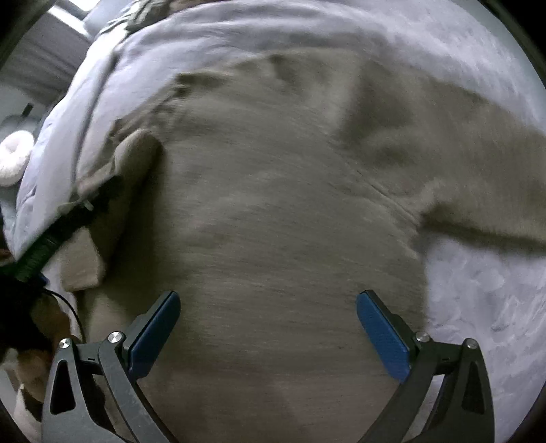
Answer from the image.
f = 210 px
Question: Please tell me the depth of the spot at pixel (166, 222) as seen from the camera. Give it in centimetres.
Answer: Around 15.9 cm.

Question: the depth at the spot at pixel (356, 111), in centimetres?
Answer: Around 13.6 cm.

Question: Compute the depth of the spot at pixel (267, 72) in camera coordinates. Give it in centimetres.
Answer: Around 15.7 cm.

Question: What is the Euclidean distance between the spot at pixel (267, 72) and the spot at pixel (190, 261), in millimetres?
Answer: Around 182 mm.

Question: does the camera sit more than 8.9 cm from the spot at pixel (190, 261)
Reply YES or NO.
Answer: YES.

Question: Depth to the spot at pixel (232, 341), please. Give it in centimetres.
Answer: Around 12.6 cm.

